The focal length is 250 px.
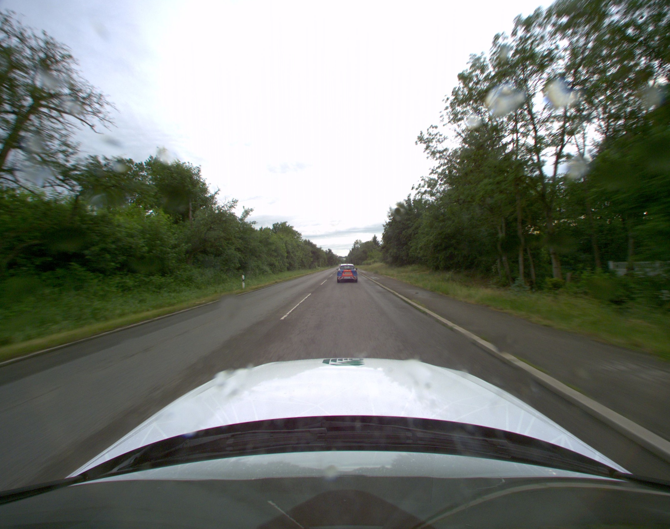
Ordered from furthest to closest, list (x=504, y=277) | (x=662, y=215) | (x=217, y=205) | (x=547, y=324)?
1. (x=217, y=205)
2. (x=504, y=277)
3. (x=662, y=215)
4. (x=547, y=324)

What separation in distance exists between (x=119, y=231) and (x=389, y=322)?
12417mm

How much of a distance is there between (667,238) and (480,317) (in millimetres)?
4234

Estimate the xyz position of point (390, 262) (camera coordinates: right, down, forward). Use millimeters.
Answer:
(8827, -23, 43401)

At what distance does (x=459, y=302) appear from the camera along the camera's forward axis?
891cm

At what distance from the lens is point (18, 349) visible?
4889 mm

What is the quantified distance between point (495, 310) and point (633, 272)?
152 inches

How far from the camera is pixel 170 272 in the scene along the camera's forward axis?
655 inches

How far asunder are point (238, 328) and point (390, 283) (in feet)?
42.9

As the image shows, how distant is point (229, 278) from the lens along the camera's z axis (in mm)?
21720

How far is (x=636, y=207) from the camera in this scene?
656cm

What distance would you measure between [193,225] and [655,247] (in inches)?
1011

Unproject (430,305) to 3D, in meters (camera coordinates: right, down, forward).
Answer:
(3.10, 1.45, 8.54)

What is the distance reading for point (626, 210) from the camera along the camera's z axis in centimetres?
652

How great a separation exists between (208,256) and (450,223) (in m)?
20.7

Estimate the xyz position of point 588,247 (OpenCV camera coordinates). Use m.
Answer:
(17.82, -1.11, 17.98)

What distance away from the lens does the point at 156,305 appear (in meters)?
10.9

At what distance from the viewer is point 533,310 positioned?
6.63 m

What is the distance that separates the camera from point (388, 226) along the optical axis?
36.7 meters

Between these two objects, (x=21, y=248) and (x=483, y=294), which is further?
(x=21, y=248)

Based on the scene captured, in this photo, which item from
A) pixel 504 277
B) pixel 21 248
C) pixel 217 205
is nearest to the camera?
pixel 21 248

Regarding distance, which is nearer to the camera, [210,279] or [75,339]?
[75,339]

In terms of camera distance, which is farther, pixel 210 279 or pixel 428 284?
pixel 210 279
